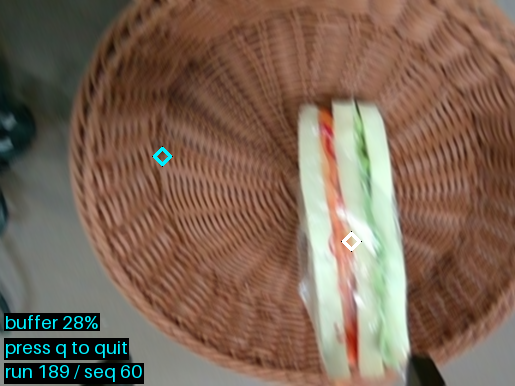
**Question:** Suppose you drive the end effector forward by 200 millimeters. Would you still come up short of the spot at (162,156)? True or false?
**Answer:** false

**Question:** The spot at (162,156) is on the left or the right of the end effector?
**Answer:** left

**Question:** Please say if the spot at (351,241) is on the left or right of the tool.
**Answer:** right

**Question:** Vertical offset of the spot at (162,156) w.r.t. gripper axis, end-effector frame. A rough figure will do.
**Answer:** 63 millimeters up

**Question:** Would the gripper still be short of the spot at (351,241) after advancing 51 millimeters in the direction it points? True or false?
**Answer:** true

